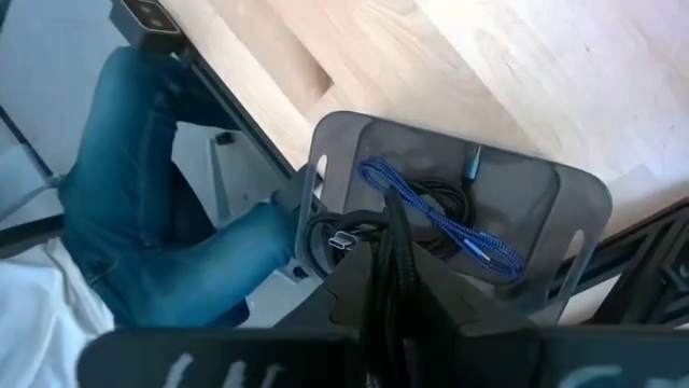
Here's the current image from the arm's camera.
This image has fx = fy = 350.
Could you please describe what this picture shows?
A dark gripper is held over a grey container of cables on a wooden table, with a person in blue jeans sitting beside it.
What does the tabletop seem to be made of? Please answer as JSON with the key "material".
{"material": "wood"}
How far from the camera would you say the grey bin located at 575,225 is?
Along the camera's viewing axis, the grey bin located at 575,225 is 28.0 centimetres out.
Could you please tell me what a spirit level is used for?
It is used to check whether a surface is perfectly horizontal or vertical.
